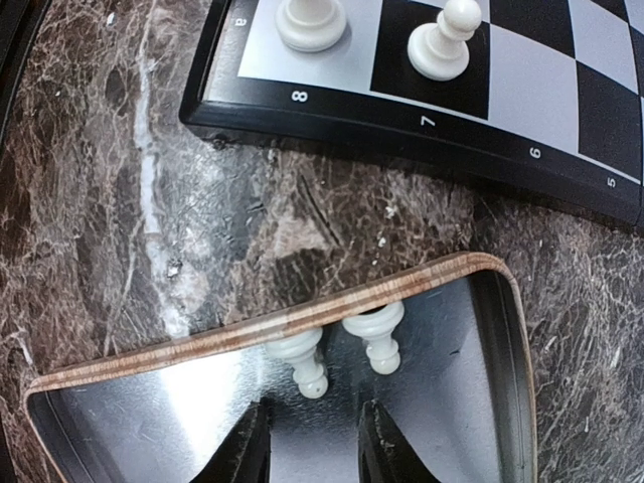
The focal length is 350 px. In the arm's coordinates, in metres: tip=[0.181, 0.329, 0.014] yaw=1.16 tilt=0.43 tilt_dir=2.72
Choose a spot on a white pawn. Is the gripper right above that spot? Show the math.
White pawn: at (376, 326)
Going straight down, the gripper lands at: (313, 414)
Offset right in the image ≈ 0.016 m
Offset up in the image ≈ 0.031 m
Image right, in the arm's axes = (cos(yaw), sin(yaw)) = (cos(1.16), sin(1.16)) = (0.399, 0.917)
Image up, in the arm's axes = (-sin(yaw), cos(yaw)) = (-0.917, 0.399)
Move = offset right * image right + offset up * image up = 0.016 * (0.399, 0.917) + 0.031 * (-0.917, 0.399) = (-0.022, 0.027) m
New position = tip + move = (0.181, 0.329) + (-0.022, 0.027) = (0.159, 0.356) m
Length of the move = sqrt((-0.022)^2 + 0.027^2) = 0.035 m
Lined up (within 0.02 m)? 0.035 >= 0.02, so no
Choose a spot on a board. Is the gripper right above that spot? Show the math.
Board: at (539, 116)
Going straight down, the gripper lands at: (313, 414)
Offset right in the image ≈ 0.063 m
Offset up in the image ≈ 0.086 m
Image right, in the arm's axes = (cos(yaw), sin(yaw)) = (cos(1.16), sin(1.16)) = (0.399, 0.917)
Image up, in the arm's axes = (-sin(yaw), cos(yaw)) = (-0.917, 0.399)
Move = offset right * image right + offset up * image up = 0.063 * (0.399, 0.917) + 0.086 * (-0.917, 0.399) = (-0.054, 0.092) m
New position = tip + move = (0.181, 0.329) + (-0.054, 0.092) = (0.127, 0.421) m
Length of the move = sqrt((-0.054)^2 + 0.092^2) = 0.107 m
Lined up (within 0.02 m)? 0.107 >= 0.02, so no
